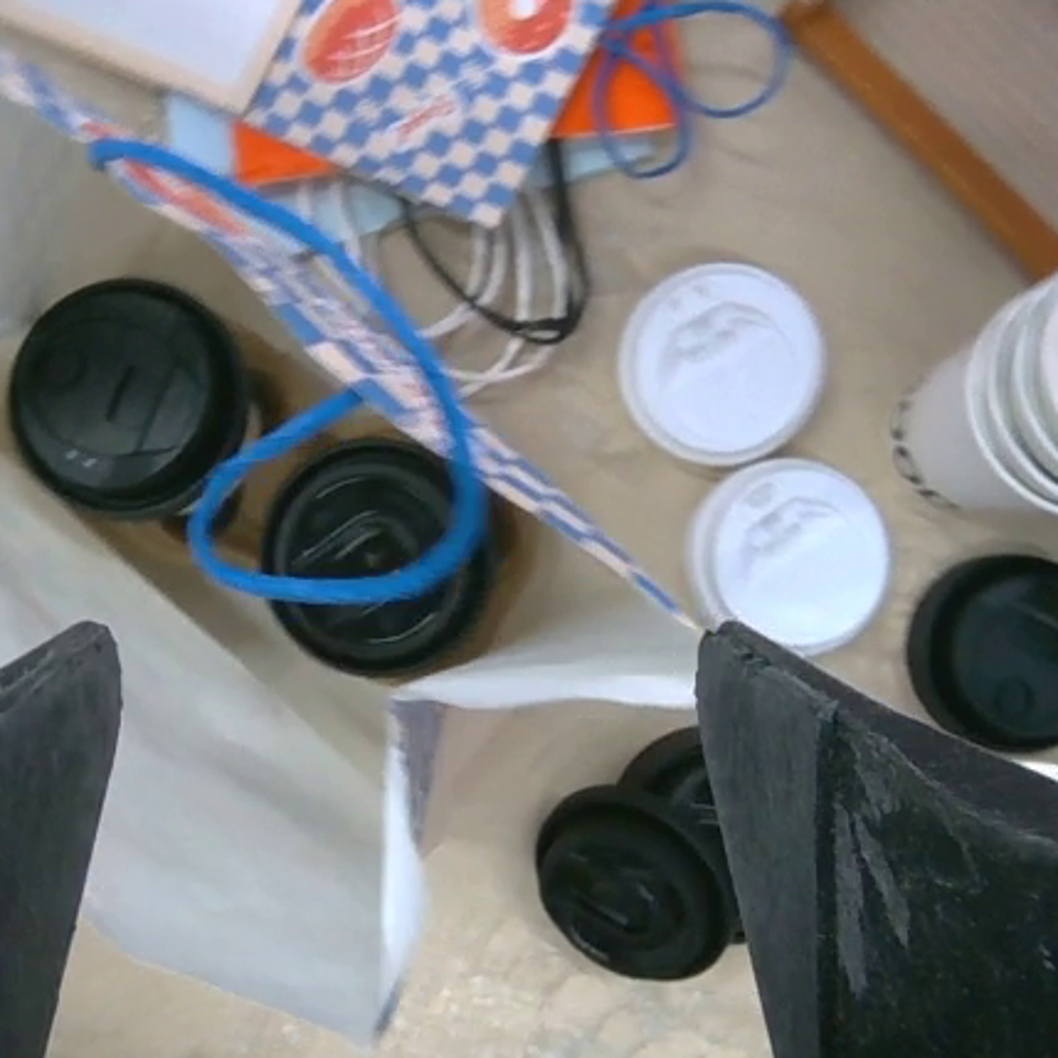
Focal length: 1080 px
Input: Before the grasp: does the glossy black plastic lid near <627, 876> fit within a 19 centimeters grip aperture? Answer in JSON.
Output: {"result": true}
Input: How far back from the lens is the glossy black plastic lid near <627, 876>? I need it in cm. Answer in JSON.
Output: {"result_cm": 44}
